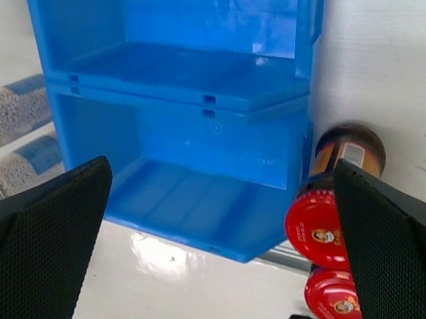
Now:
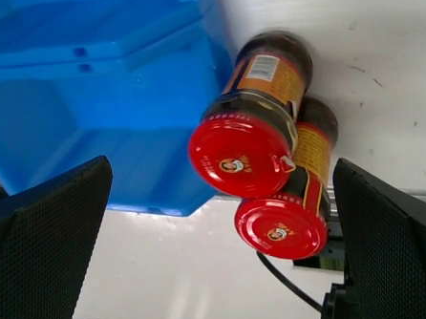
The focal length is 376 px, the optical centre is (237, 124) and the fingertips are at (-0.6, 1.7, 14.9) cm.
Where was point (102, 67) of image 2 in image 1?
[223, 116]
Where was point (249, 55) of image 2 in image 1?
[338, 141]
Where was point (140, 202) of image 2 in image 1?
[201, 239]
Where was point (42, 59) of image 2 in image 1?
[169, 96]
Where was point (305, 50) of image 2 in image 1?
[382, 145]
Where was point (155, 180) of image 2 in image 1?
[215, 221]
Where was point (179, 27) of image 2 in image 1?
[292, 100]
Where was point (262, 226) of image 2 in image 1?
[332, 297]
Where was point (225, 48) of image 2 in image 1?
[313, 126]
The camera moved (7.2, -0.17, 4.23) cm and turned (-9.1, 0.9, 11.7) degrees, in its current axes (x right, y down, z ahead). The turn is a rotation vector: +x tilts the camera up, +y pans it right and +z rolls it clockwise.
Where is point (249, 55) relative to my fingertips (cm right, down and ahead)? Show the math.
Same point in image 1: (338, 141)
Lens distortion: small
With the camera's turn undone = (338, 141) rotated by (9.1, -0.9, -11.7) degrees = (328, 61)
Shift in x = 328 − 249 = 79 px
Pixels from centre = 328 − 237 = 91 px
Depth = (focal length × move right − pixels from centre × move ahead) / shift = (376 × 7.2 − 91 × 4.23) / 79 = (2707.2 − 384.93) / 79 = 2322.27 / 79 = 29.4 cm
Right of the camera = (x − centre x) × depth / focal length = (249 − 237) × 29.4 / 376 = 0.9 cm
Down from the camera = (y − centre y) × depth / focal length = (55 − 124) × 29.4 / 376 = -5.4 cm
From the fingertips = (right, down, depth) − fingertips = (0.9, -5.4, 29.4) − (-0.6, 1.7, 14.9) = (1.5, -7.1, 14.5) cm
Between the fingers? no
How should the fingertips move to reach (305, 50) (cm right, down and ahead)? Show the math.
Same point in image 1: (382, 145)
Lens distortion: small
With the camera's turn undone = (382, 145) rotated by (9.1, -0.9, -11.7) degrees = (372, 56)
Shift in x = 372 − 305 = 67 px
Pixels from centre = 372 − 237 = 135 px
Depth = (focal length × move right − pixels from centre × move ahead) / shift = (376 × 7.2 − 135 × 4.23) / 67 = (2707.2 − 571.05) / 67 = 2136.15 / 67 = 31.9 cm
Right of the camera = (x − centre x) × depth / focal length = (305 − 237) × 31.9 / 376 = 5.8 cm
Down from the camera = (y − centre y) × depth / focal length = (50 − 124) × 31.9 / 376 = -6.3 cm
From the fingertips = (right, down, depth) − fingertips = (5.8, -6.3, 31.9) − (-0.6, 1.7, 14.9) = (6.4, -8.0, 17.0) cm
Between the fingers? no
